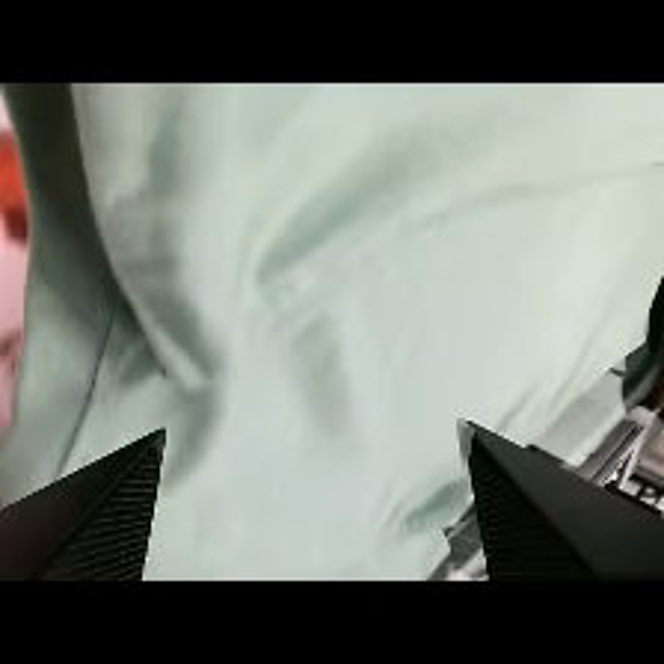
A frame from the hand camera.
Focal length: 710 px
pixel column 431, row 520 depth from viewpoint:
484 mm
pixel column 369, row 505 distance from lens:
396 mm
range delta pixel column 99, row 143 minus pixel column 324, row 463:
-160 mm
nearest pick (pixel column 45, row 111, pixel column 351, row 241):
pixel column 45, row 111
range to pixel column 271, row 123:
217 mm
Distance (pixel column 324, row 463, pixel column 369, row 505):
72 mm
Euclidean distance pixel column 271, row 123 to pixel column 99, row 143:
59 mm
